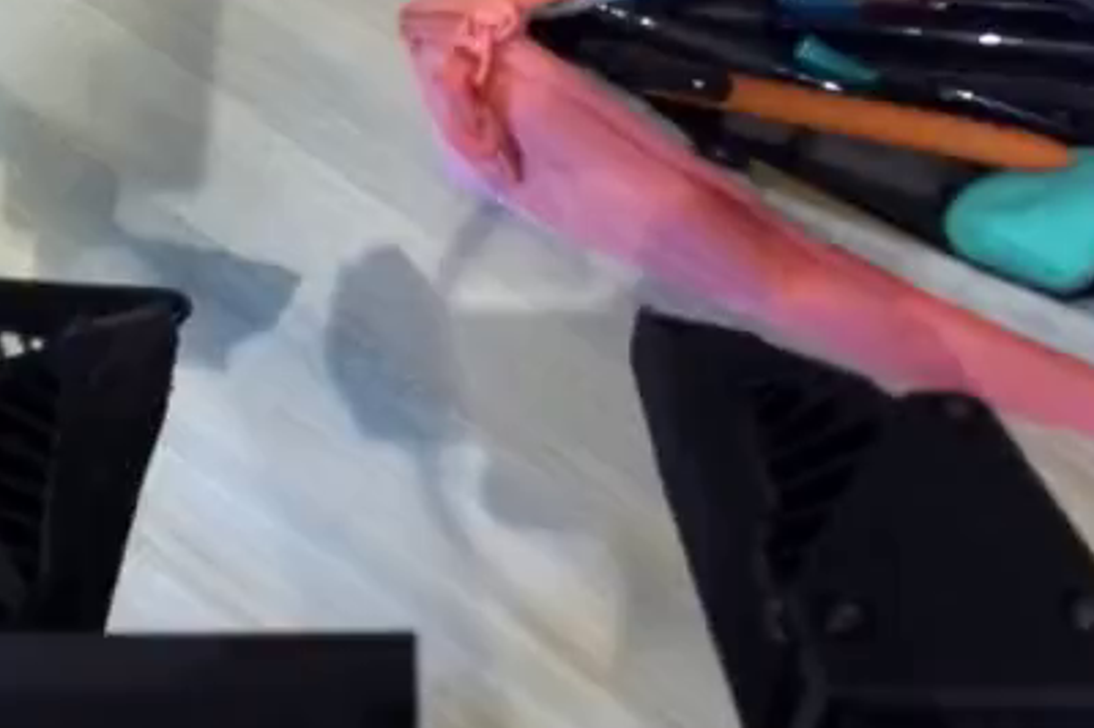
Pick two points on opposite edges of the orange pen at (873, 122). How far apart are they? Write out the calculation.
True span ~ 11.9 cm
Edge pixels: (603, 64), (1068, 164)
Apparent span = sqrt((1068 - 603)**2 + (164 - 64)**2) = 476 px
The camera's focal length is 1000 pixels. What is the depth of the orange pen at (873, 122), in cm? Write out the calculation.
Depth = focal length * true span / apparent span = 1000 * 11.9 / 476 = 25.0 cm
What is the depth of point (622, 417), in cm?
32.6
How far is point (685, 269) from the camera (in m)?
0.26
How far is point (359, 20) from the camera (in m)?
0.33
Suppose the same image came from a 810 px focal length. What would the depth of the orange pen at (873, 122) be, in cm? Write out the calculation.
Depth = focal length * true span / apparent span = 810 * 11.9 / 476 = 20.2 cm
